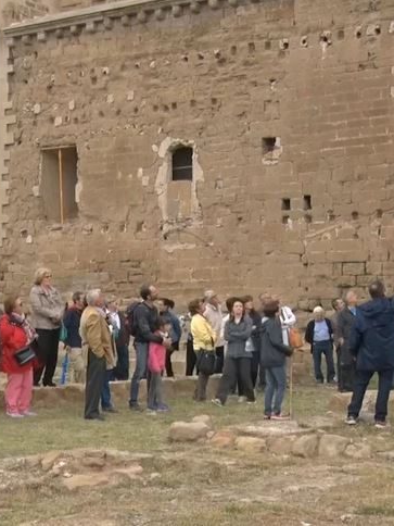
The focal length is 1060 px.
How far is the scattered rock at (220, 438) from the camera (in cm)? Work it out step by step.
Opposite edges: (209, 439), (234, 439)
True size ≈ 22.1 cm
Size in pixels = 234 - 209 = 25 px
Distance from the camera = focal length * true size / size in pixels = 1060 * 22.1 / 25 = 937.0 cm
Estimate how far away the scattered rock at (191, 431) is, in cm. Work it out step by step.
Opposite edges: (167, 430), (209, 430)
True size ≈ 38.2 cm
Size in pixels = 209 - 167 = 42 px
Distance from the camera = focal length * true size / size in pixels = 1060 * 38.2 / 42 = 964.1 cm
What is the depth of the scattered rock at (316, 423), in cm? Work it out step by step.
Opposite edges: (296, 420), (336, 423)
True size ≈ 40.4 cm
Size in pixels = sqrt((336 - 296)^2 + (423 - 420)^2) = 40 px
Distance from the camera = focal length * true size / size in pixels = 1060 * 40.4 / 40 = 1070.6 cm
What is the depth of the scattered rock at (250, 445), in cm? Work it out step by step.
Opposite edges: (234, 443), (266, 444)
True size ≈ 26.8 cm
Size in pixels = sqrt((266 - 234)^2 + (444 - 443)^2) = 32 px
Distance from the camera = focal length * true size / size in pixels = 1060 * 26.8 / 32 = 887.8 cm
